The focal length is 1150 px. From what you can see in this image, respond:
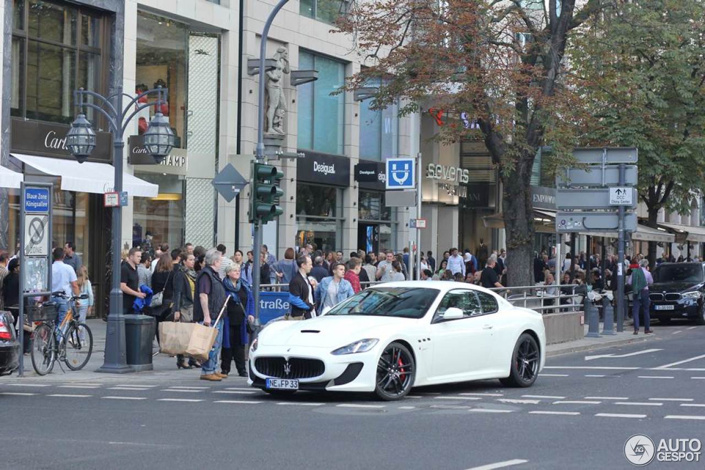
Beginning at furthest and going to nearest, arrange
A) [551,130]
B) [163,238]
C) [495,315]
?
[163,238] → [551,130] → [495,315]

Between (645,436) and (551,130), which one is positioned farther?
(551,130)

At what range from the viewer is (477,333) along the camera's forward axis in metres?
14.3

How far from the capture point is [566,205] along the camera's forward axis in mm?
27703

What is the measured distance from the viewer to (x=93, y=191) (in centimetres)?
2531

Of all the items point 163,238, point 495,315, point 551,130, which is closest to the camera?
point 495,315

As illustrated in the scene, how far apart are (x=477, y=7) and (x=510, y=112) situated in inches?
94.2

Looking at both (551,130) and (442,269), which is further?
(442,269)

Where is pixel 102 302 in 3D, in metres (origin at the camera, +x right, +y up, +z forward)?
(-6.06, -1.65, 27.84)

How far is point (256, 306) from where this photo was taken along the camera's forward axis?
17.7 meters

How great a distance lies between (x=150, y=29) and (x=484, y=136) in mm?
9544

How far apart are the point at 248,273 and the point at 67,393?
928cm

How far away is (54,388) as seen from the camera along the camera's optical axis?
14906mm

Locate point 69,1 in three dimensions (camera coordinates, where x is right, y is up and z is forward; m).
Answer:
(-6.57, 5.40, 26.64)

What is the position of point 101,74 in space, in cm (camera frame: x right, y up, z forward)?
(-605, 387, 2769)

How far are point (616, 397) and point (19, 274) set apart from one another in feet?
29.5

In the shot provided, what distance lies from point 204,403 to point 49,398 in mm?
2001

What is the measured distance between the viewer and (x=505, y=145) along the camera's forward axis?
84.8ft

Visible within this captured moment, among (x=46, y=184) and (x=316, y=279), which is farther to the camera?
(x=316, y=279)

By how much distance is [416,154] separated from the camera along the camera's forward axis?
42.4 meters

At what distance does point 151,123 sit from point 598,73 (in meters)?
13.3

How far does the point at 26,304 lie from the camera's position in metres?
17.1

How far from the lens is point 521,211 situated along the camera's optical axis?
26500 mm
